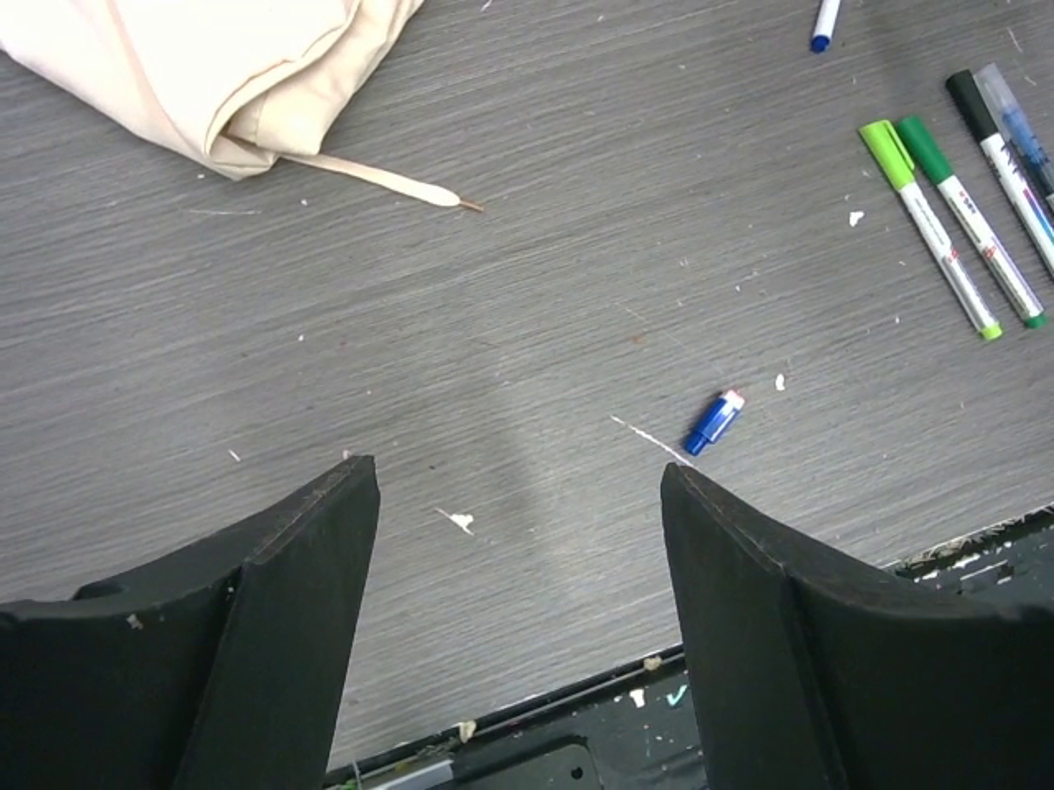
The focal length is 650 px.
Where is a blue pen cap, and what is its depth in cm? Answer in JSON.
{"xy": [730, 404], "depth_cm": 34.0}
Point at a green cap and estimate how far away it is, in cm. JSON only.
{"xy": [880, 135], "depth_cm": 36.1}
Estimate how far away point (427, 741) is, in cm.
33.1
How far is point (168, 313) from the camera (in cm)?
33.3
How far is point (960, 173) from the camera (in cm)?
37.3
